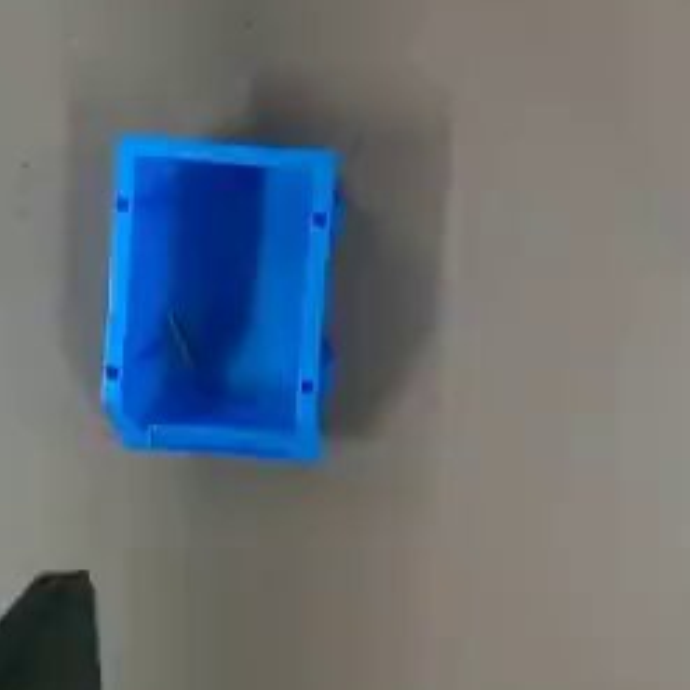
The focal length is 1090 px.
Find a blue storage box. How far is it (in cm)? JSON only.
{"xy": [222, 224], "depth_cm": 63.6}
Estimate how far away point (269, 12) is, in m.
0.627
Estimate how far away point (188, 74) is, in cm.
62.9
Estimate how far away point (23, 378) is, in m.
0.640
